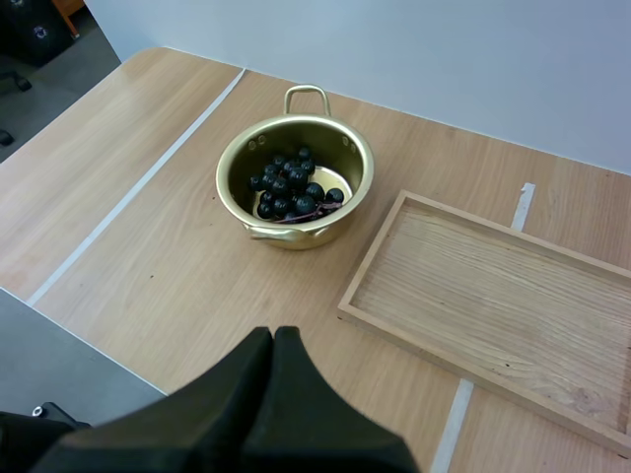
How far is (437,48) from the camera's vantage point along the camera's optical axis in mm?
439

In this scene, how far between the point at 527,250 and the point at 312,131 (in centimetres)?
27.0

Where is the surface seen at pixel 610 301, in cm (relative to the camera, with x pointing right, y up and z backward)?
(27.8, -5.9, -36.1)

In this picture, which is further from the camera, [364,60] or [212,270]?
[364,60]

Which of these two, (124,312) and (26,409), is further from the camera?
(26,409)

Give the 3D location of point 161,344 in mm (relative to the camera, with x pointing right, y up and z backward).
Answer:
(-158, -106, -384)

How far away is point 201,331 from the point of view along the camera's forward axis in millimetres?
388

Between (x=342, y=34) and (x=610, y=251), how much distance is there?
0.397 m

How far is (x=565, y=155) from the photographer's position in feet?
1.529

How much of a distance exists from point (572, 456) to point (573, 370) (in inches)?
2.71

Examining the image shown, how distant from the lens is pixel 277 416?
0.065 metres

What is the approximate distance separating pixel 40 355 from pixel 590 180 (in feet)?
4.658

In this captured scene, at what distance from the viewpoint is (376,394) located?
343 millimetres

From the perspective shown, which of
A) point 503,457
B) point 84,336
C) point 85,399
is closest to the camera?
point 503,457

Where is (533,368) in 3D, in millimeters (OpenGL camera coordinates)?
(190, -114, -336)

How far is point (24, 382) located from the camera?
3.647ft

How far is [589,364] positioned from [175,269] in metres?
0.415

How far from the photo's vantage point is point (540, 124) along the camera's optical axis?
451 millimetres

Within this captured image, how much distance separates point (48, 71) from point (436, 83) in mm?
2140

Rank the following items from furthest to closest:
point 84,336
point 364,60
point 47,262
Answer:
1. point 364,60
2. point 47,262
3. point 84,336

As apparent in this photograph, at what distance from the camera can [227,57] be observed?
0.617m

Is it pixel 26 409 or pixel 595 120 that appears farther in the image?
pixel 26 409

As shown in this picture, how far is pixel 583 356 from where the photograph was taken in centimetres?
33.8
